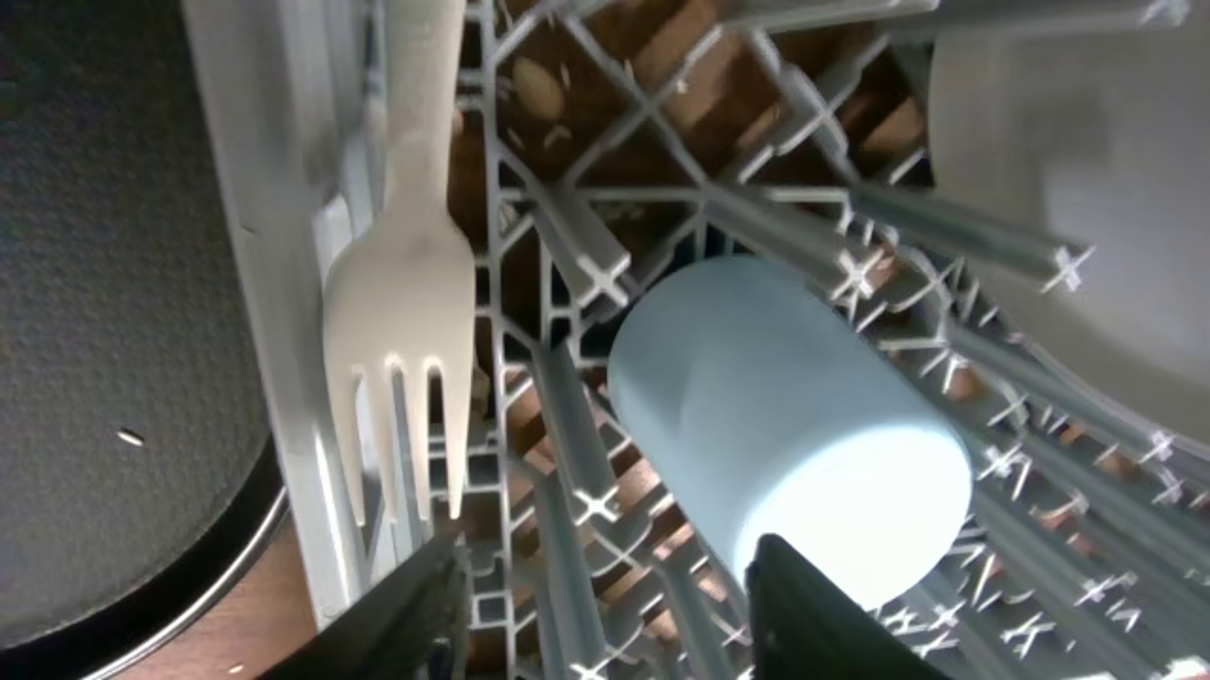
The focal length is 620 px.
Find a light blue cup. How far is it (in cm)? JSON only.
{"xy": [800, 446], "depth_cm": 12.4}
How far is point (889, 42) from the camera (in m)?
0.186
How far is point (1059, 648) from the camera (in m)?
0.336
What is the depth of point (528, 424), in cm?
22.4
